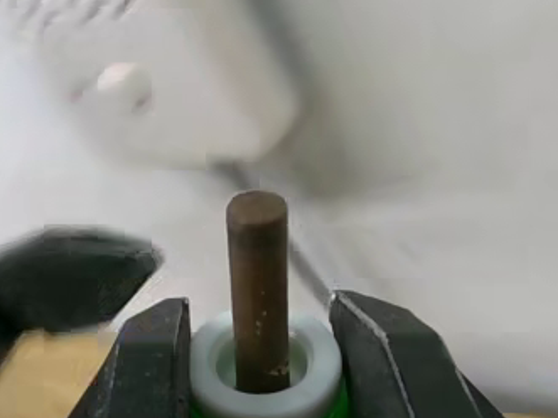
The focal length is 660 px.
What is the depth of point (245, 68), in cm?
18.2
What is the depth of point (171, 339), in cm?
8.4
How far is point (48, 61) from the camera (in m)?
0.223
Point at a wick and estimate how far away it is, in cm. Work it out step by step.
Position in the image: (257, 289)
Edges: (256, 191), (259, 391)
Size in the image = √((259 - 256)² + (391 - 191)²) = 200 px
Physical size ≈ 2.6 cm
Distance = focal length × physical size / size in the image = 660 × 2.6 / 200 = 8.6 cm
